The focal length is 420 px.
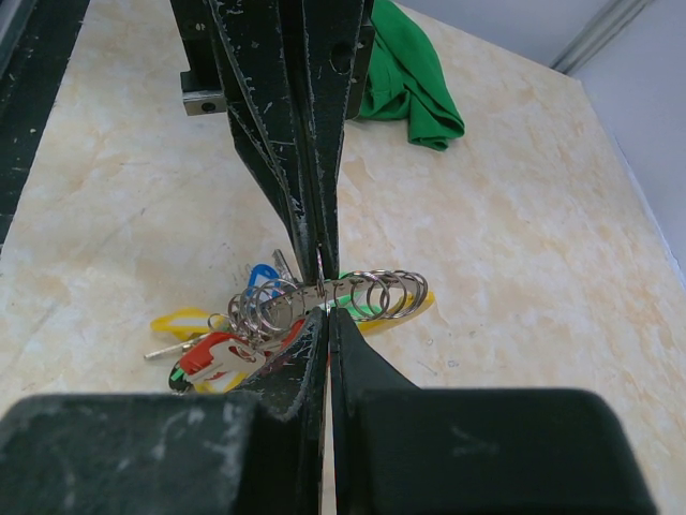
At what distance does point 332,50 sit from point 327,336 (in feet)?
0.289

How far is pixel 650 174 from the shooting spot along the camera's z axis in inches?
24.03

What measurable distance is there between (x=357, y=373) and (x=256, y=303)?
115mm

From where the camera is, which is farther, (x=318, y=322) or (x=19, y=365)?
(x=19, y=365)

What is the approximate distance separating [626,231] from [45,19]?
0.676 m

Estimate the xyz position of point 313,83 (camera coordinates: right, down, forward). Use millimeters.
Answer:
(-9, -57, 135)

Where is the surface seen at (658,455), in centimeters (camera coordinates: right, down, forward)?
(29.2, 17.9, 38.4)

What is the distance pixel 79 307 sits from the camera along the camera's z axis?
246 mm

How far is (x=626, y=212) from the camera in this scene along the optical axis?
1.879 ft

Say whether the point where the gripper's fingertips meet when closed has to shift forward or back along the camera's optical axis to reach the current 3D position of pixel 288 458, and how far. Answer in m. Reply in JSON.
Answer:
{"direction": "back", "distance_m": 0.100}

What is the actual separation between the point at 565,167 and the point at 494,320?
0.991ft

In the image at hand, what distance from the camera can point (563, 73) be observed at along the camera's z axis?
74.1cm

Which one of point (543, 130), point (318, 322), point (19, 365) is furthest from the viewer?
point (543, 130)

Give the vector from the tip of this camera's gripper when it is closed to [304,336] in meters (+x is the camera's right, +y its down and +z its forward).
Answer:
(-0.007, 0.000, -0.036)

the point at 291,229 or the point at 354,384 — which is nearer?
the point at 354,384

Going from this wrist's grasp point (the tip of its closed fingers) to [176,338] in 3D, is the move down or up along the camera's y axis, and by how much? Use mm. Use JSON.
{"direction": "down", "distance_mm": 28}

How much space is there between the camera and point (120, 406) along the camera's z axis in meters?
0.033

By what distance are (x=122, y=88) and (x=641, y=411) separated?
0.548 meters

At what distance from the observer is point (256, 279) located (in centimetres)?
29.4

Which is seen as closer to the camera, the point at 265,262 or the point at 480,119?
the point at 265,262

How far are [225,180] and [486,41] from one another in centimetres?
52.1

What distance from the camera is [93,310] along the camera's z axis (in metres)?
0.248

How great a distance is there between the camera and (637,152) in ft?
2.067

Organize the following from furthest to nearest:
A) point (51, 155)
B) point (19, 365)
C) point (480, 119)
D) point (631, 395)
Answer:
point (480, 119) → point (631, 395) → point (51, 155) → point (19, 365)

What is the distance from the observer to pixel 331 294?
6.80 inches

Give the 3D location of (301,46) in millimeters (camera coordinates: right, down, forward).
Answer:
(-13, -67, 130)

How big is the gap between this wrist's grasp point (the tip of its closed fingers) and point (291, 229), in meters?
0.038
